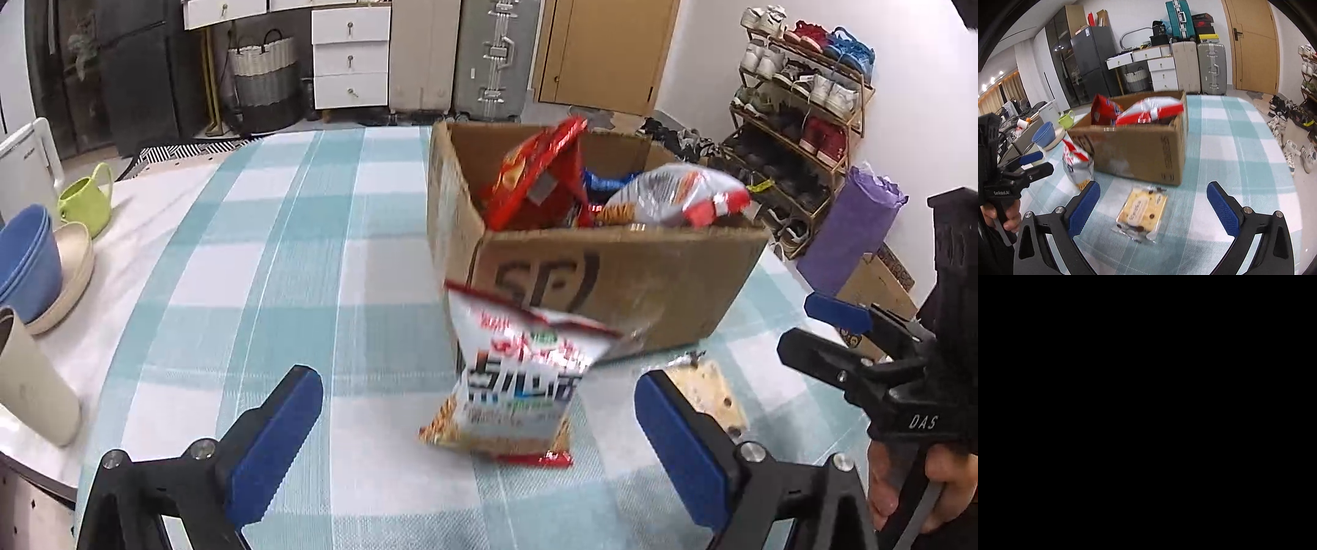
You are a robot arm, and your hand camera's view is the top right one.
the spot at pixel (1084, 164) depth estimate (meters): 0.193
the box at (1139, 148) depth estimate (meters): 0.159
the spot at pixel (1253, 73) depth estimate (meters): 1.333
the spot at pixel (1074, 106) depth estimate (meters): 2.494
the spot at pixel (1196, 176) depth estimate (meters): 0.204
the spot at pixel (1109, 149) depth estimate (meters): 0.183
